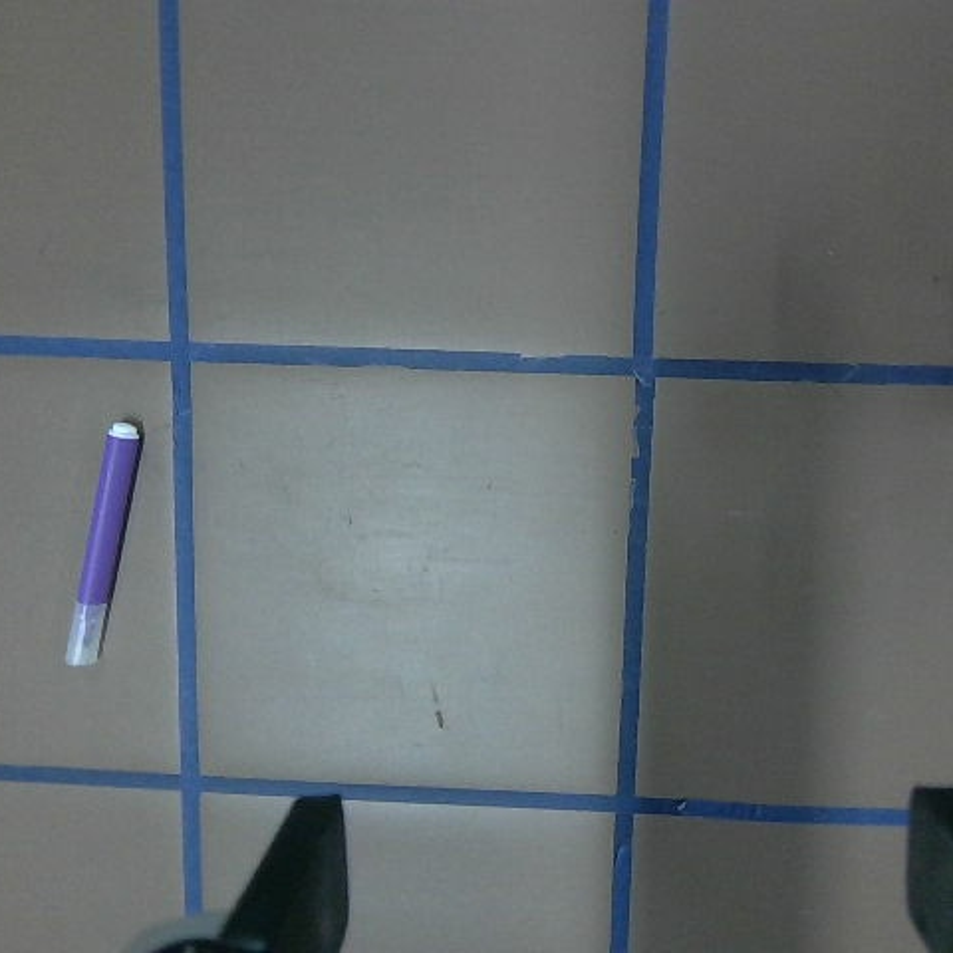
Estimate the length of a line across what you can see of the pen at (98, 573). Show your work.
True size ~ 13.3 cm
Edges: (81, 663), (127, 423)
Apparent size = sqrt((127 - 81)**2 + (663 - 423)**2) = 244 px
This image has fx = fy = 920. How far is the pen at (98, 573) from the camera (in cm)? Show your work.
Depth = focal length * true size / apparent size = 920 * 13.3 / 244 = 50.1 cm
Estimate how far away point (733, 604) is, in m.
0.486
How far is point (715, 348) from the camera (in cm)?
46.7
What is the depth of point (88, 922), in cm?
52.8
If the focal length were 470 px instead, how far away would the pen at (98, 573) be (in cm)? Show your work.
Depth = focal length * true size / apparent size = 470 * 13.3 / 244 = 25.6 cm
